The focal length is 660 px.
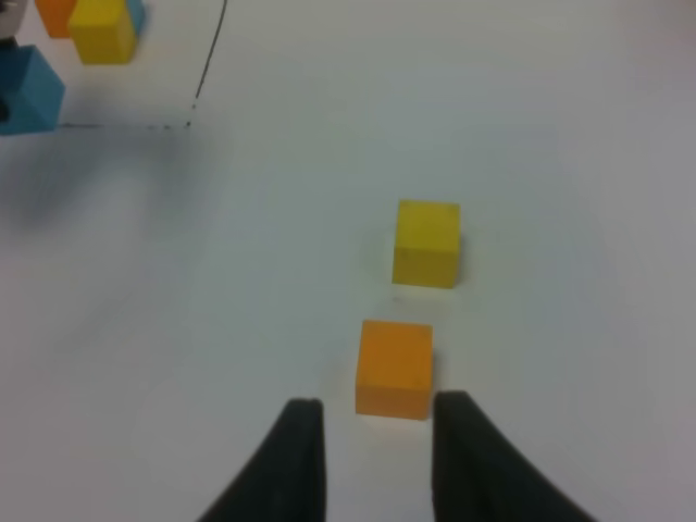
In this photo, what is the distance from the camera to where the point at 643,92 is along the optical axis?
566mm

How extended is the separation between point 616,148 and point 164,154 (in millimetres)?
354

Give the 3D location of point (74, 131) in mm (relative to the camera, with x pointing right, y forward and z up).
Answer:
(-222, 539, 106)

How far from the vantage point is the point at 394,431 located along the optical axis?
0.378m

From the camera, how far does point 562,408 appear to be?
0.386 m

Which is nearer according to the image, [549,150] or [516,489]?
[516,489]

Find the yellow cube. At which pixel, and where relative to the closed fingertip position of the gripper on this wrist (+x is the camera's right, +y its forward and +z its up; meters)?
(425, 241), offset (0.045, 0.293, 0.042)

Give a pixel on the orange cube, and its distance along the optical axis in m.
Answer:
(393, 368), 0.363 m

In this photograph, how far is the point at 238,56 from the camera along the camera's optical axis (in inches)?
23.69

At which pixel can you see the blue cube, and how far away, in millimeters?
[24,89], 383 millimeters

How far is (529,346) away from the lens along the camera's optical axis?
1.352ft

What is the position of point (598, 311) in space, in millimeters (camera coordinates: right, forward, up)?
(159, 428, -32)

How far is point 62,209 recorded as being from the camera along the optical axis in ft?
1.594

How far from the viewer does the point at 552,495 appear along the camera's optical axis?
8.4 centimetres

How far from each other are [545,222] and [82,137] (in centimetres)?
36.6

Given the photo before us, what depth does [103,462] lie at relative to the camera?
0.367 meters

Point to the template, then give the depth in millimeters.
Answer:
(100, 28), 567 millimeters

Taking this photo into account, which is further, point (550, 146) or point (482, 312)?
point (550, 146)

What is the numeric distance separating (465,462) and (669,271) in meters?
0.407

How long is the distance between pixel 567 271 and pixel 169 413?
0.271 metres

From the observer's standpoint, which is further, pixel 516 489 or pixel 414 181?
pixel 414 181
